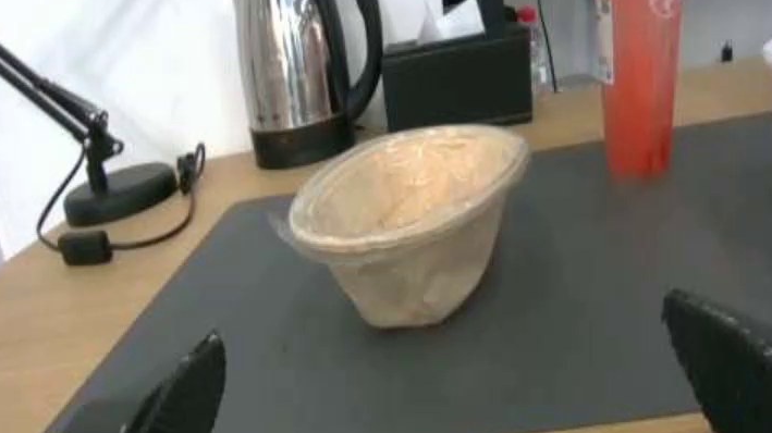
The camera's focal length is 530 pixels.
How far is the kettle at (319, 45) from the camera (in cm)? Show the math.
Physical span ≈ 19.6 cm
Edges: (238, 49), (381, 42)
Span in the image = √((381 - 238)² + (49 - 42)²) = 143 px
Distance from the camera = focal length × physical span / span in the image = 530 × 19.6 / 143 = 72.6 cm
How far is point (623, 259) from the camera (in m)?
0.377
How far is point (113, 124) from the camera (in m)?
0.910
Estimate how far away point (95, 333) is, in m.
0.425
